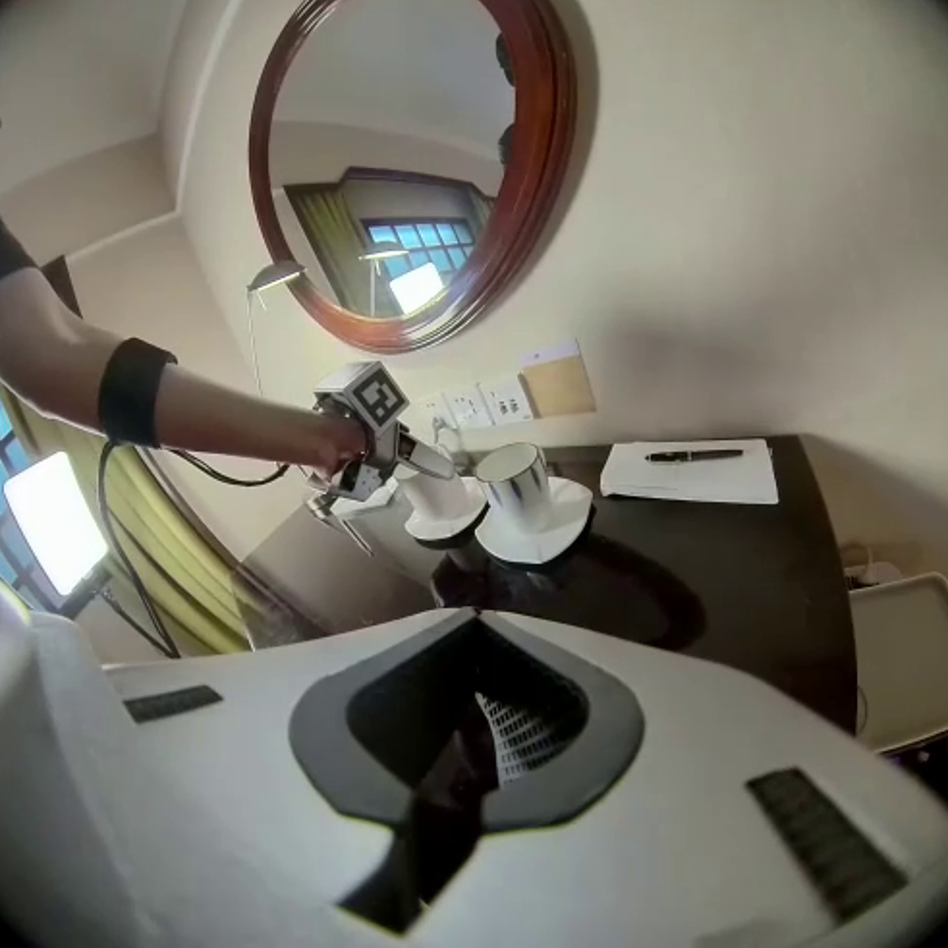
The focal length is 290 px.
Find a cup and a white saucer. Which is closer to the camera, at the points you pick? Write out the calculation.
Cup: pixel (514, 479), depth: about 29.4 cm
White saucer: pixel (501, 537), depth: about 36.4 cm
Comparison: 29.4 < 36.4
Closer to the camera: cup
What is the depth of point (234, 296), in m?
0.879
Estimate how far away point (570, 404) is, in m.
0.453
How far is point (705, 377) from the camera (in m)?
0.313
